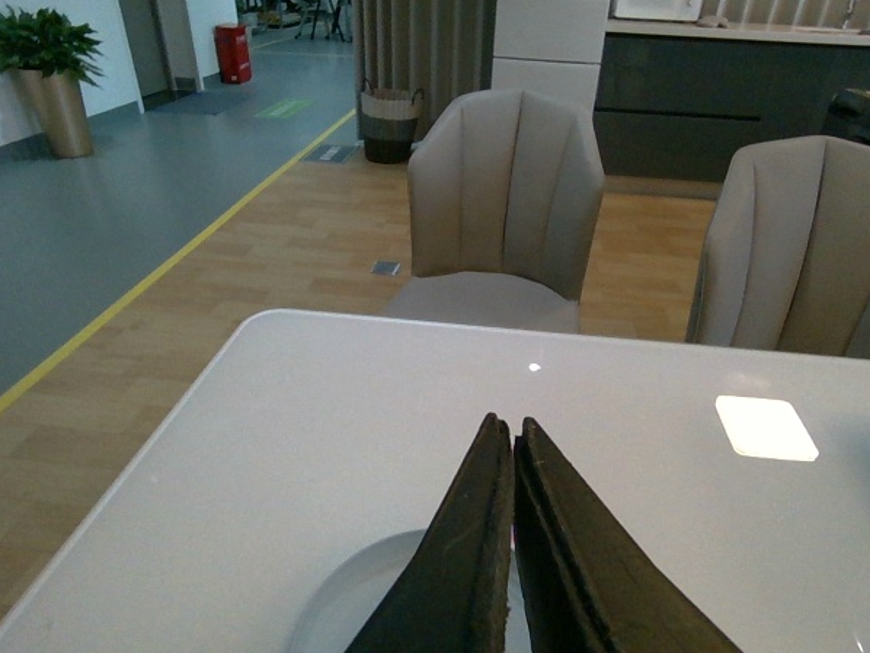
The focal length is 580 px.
What translation, sideways and vertical only, points the jaws at the plate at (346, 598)?

left: 0.092 metres, down: 0.334 metres

How much approach distance remains between the fingertips and the plate?

0.191 metres

